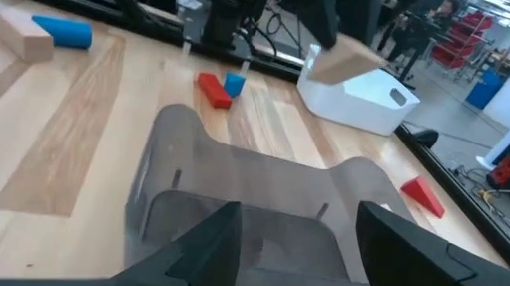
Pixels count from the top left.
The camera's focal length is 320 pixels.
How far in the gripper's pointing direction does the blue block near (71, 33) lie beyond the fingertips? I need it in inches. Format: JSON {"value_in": 12.9}
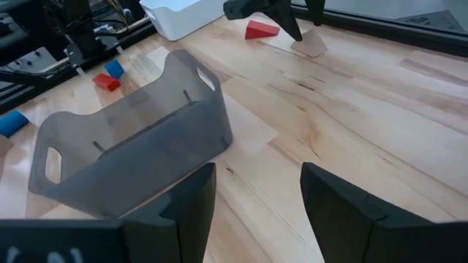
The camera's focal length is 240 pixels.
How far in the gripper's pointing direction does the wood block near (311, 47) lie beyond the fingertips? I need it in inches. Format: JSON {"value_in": 12.4}
